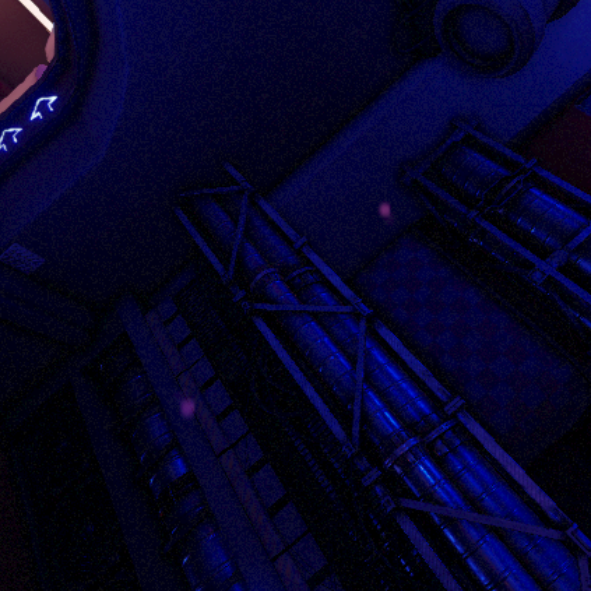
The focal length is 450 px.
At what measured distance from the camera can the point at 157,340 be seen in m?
13.0

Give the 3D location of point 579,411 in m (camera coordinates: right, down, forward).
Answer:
(7.97, 3.26, 12.48)

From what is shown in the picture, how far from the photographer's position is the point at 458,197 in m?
15.4

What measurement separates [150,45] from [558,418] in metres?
13.8

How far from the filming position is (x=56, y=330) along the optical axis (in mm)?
12837

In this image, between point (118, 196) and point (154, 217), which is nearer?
point (118, 196)

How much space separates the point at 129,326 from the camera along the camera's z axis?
13.5 meters

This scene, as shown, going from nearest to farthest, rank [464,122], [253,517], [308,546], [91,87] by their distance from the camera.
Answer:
[308,546] → [253,517] → [91,87] → [464,122]

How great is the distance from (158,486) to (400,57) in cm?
1436

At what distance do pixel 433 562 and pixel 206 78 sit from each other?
1138cm

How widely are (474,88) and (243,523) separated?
14321 millimetres

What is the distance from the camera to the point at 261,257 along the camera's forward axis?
11173mm

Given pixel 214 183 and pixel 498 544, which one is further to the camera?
pixel 214 183

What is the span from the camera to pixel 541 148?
15.2 m

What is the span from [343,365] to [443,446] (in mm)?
2412

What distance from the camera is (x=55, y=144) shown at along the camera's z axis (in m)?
12.2

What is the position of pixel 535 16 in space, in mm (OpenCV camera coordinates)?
(5315, -6178, 9813)

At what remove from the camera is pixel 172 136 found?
38.4ft

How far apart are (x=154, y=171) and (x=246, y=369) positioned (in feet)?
19.2

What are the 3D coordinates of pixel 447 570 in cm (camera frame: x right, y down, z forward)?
(238, 429, 695)

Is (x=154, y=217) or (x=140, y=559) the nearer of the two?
(x=140, y=559)

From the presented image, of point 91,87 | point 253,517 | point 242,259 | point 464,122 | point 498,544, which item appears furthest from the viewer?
point 464,122

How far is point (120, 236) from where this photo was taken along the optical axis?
12828 mm
